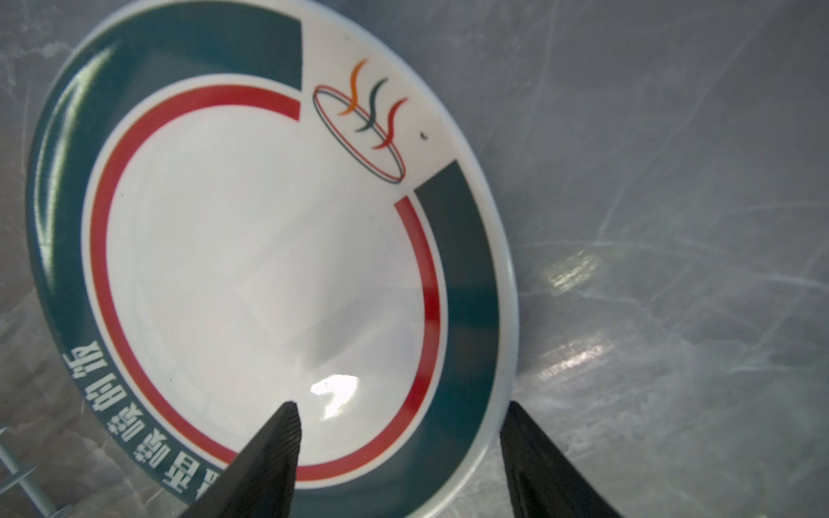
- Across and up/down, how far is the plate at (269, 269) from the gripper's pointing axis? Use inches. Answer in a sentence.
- The in-plane displacement from the gripper axis to the plate at (269, 269) amounts to 2.0 in to the left and 1.3 in up.
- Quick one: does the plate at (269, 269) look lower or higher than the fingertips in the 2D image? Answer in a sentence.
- The plate at (269, 269) is higher in the 2D image.
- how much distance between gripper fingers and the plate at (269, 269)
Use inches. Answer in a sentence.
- From the fingertips, the distance to the plate at (269, 269) comes to 2.7 in.
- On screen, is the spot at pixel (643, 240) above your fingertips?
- Yes.
